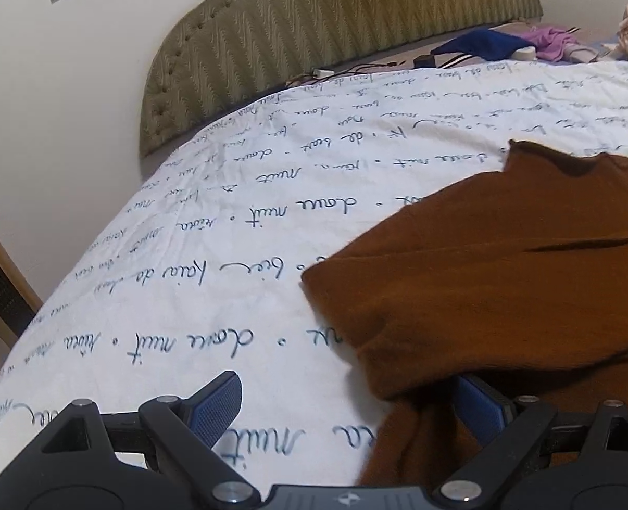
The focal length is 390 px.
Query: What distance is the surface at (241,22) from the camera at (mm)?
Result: About 881 mm.
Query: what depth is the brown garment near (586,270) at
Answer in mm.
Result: About 191 mm.
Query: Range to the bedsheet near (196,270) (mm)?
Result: About 295 mm.
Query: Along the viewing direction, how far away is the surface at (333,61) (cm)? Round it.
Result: About 108 cm.
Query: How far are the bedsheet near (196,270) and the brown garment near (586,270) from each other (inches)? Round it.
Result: About 11 in.
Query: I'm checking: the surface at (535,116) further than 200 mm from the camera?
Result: Yes.
